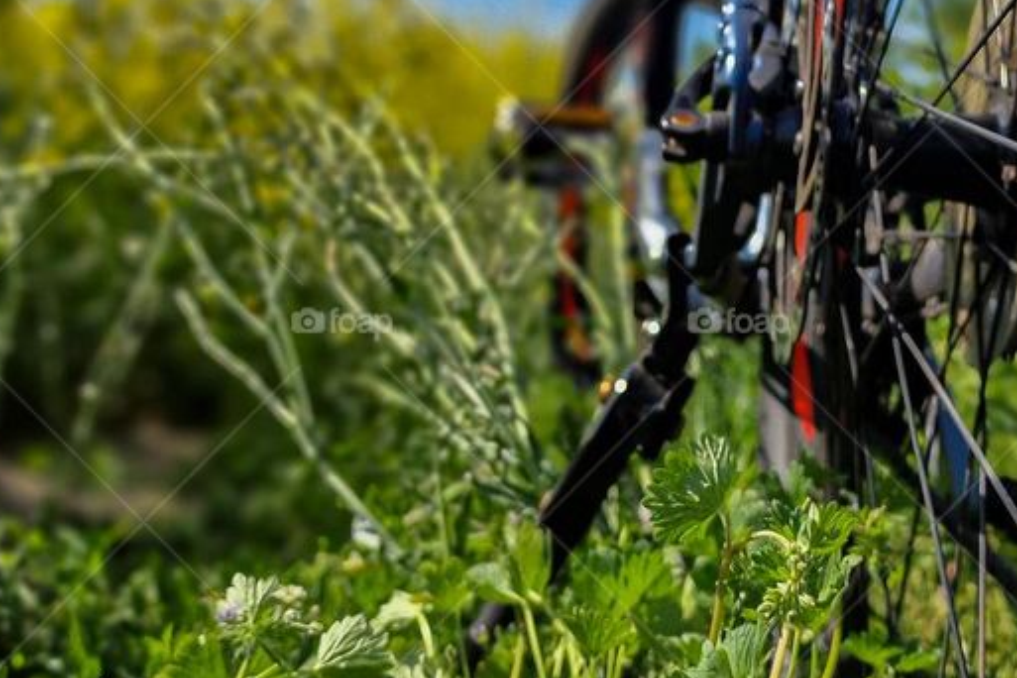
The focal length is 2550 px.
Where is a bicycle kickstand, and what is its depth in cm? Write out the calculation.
Location: (617, 431)
Endpoints: (480, 639), (682, 238)
Apparent size = √((682 - 480)² + (639 - 238)²) = 449 px
Real size ≈ 19.1 cm
Distance = focal length · real size / apparent size = 2550 · 19.1 / 449 = 108.5 cm
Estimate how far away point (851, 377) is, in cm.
112.3
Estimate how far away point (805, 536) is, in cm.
89.5
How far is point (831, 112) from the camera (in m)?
1.036
